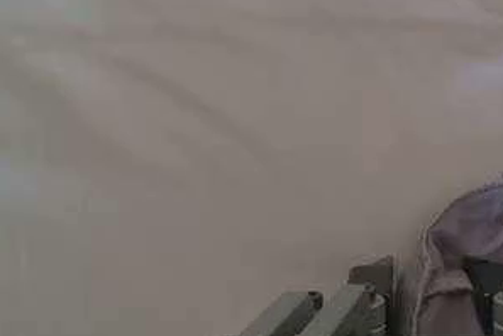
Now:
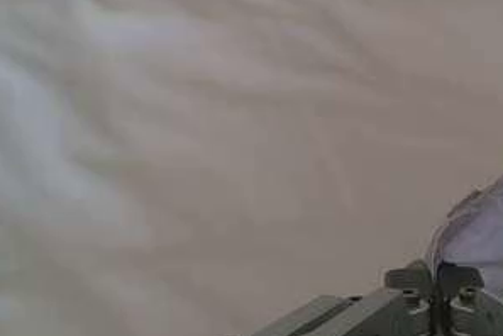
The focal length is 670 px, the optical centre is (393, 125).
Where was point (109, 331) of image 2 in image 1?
[53, 110]
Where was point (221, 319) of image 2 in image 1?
[188, 106]
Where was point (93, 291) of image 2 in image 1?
[31, 67]
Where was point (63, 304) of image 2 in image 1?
out of view
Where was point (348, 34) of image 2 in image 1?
out of view
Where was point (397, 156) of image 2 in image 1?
out of view
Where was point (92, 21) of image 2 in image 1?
out of view
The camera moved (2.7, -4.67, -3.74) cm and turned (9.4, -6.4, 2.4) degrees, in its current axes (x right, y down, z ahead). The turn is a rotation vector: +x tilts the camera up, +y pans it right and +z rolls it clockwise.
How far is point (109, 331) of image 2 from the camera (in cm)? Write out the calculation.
Match in image 1: (53, 110)
Lens distortion: small
Without the rotation = (53, 110) rotated by (-9.4, 6.4, -2.4) degrees = (141, 231)
Disparity in y = 231 − 331 = -100 px
Pixels from centre = 231 − 125 = 106 px
Depth = (focal length × move down − pixels from centre × move ahead) / disparity = (670 × (-4.67) − 106 × (-3.74)) / (-100) = (-3128.9 − (-396.44)) / (-100) = -2732.46 / (-100) = 27.3 cm
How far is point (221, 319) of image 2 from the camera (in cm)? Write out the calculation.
Match in image 1: (188, 106)
Lens distortion: small
Without the rotation = (188, 106) rotated by (-9.4, 6.4, -2.4) degrees = (268, 223)
Disparity in y = 223 − 319 = -96 px
Pixels from centre = 223 − 125 = 98 px
Depth = (focal length × move down − pixels from centre × move ahead) / disparity = (670 × (-4.67) − 98 × (-3.74)) / (-96) = (-3128.9 − (-366.52)) / (-96) = -2762.38 / (-96) = 28.8 cm
